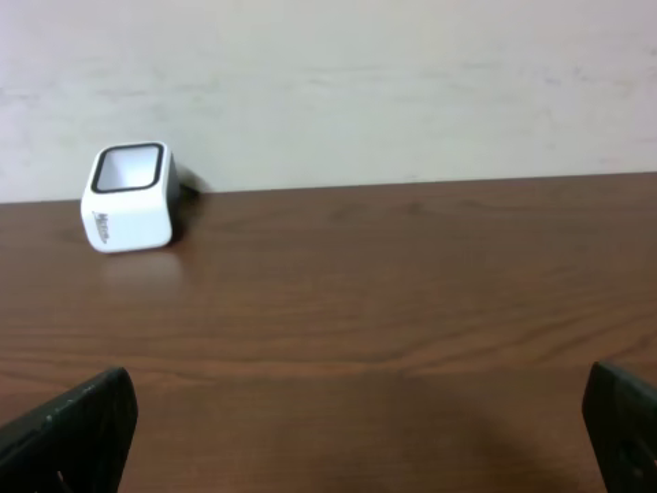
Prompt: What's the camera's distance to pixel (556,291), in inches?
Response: 15.0 inches.

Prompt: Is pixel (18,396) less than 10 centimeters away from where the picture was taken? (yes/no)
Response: No

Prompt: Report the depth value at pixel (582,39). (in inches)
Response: It's roughly 19.9 inches from the lens.

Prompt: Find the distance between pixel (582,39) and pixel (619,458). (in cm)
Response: roughly 57.0 centimeters

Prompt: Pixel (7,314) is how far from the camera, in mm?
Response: It's about 423 millimeters away.

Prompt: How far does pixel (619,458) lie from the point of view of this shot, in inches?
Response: About 3.2 inches from the camera.

